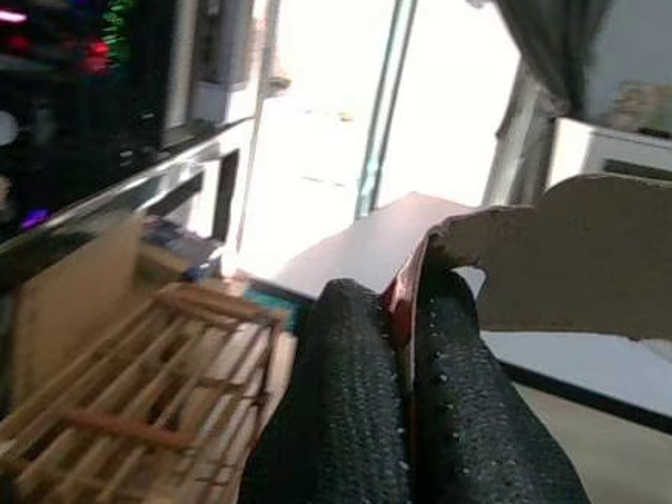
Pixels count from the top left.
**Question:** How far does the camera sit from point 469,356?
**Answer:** approx. 75 mm

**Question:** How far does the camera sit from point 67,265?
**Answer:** approx. 896 mm

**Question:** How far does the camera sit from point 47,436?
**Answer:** approx. 795 mm

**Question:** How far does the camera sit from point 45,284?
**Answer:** approx. 843 mm

